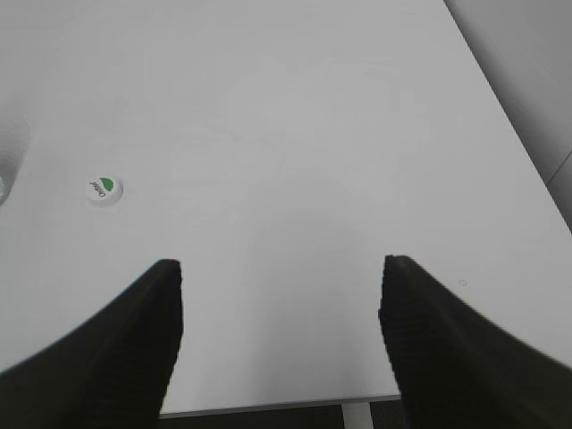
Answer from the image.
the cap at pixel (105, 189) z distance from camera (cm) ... 40.8
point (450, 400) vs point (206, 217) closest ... point (450, 400)
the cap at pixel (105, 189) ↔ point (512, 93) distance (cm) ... 44.8
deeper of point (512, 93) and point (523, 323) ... point (512, 93)
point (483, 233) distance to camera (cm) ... 38.5
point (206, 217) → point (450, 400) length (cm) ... 33.2
